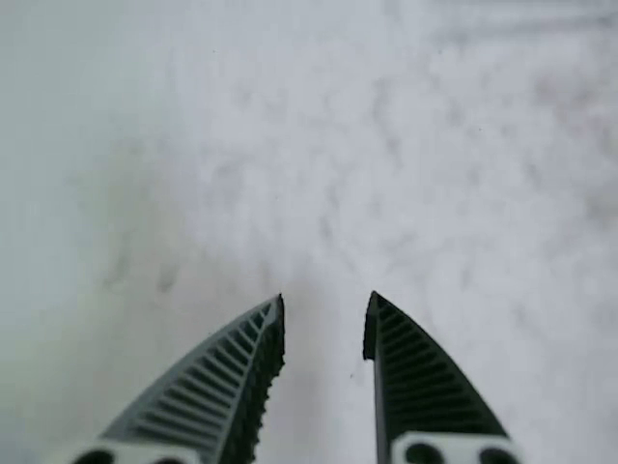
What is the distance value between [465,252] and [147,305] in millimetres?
113

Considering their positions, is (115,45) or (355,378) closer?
(355,378)

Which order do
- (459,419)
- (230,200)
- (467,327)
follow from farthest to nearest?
(230,200)
(467,327)
(459,419)

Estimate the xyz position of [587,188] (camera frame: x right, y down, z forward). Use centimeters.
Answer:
(8.8, -1.2, 13.5)

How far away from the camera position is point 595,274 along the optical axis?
132 millimetres

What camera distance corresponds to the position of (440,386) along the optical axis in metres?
0.092

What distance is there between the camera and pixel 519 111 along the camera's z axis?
0.142 metres

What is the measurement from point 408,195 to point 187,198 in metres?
0.080

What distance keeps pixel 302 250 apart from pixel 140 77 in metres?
0.097

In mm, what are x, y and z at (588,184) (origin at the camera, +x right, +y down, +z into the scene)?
(89, -13, 135)

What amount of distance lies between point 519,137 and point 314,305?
0.086m

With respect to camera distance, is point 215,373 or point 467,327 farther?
point 467,327

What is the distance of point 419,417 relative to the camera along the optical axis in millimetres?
85

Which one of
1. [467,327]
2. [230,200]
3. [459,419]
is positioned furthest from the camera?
[230,200]

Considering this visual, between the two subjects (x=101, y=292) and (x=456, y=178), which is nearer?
(x=456, y=178)

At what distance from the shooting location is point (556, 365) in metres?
0.132

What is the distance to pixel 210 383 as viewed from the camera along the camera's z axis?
0.093 meters

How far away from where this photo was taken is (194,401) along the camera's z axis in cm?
8.8

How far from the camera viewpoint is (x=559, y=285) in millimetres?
134

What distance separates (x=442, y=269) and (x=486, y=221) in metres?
0.020

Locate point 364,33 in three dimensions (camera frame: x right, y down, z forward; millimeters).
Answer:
(23, -69, 157)

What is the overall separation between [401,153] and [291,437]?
0.101m

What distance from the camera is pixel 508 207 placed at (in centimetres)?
13.9
